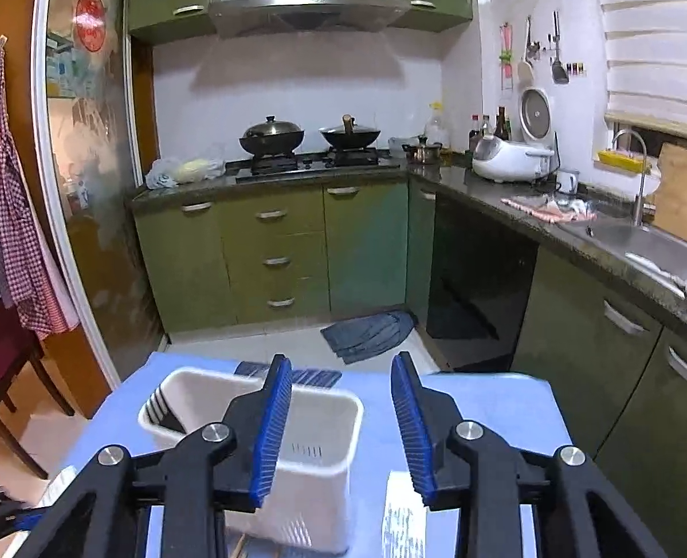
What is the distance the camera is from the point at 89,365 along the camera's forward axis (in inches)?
40.27

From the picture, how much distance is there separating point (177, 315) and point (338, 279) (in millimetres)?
840

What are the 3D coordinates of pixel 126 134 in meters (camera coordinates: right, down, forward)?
(-1.029, -0.688, 1.348)

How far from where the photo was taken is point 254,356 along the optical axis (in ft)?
5.34

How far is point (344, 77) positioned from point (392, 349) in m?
1.51

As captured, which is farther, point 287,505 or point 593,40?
point 593,40

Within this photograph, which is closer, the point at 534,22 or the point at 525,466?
the point at 525,466

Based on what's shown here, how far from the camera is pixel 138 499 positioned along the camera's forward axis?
60 millimetres

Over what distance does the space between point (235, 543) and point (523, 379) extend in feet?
1.31

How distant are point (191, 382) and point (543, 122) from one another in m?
1.51

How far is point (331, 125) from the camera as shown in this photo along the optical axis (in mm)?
1892

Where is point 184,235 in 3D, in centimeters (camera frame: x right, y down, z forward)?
(-71.3, -19.7, 146.5)

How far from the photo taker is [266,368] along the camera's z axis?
0.48 m

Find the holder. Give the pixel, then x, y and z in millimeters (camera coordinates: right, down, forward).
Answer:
(306, 452), at (-27, 129, 238)

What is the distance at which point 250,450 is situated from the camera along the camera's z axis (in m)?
0.07

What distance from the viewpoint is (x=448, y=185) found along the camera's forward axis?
1.22 meters

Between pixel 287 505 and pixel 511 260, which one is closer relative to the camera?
pixel 287 505

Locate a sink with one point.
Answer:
(684,258)

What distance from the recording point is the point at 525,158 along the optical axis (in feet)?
3.85
